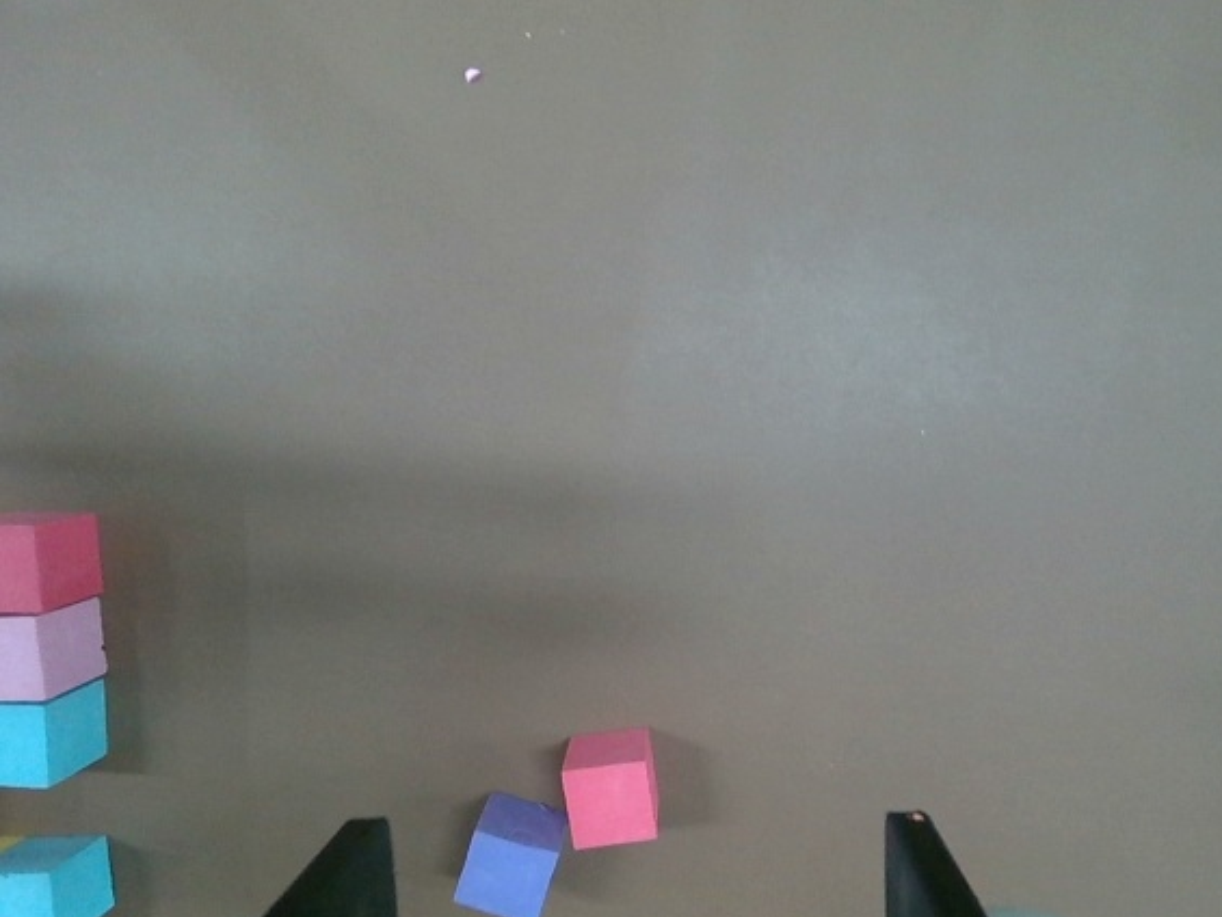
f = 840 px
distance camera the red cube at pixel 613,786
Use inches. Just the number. 22.6
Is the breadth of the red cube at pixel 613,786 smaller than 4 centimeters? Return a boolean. false
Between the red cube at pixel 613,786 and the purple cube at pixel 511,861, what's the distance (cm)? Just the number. 9.3
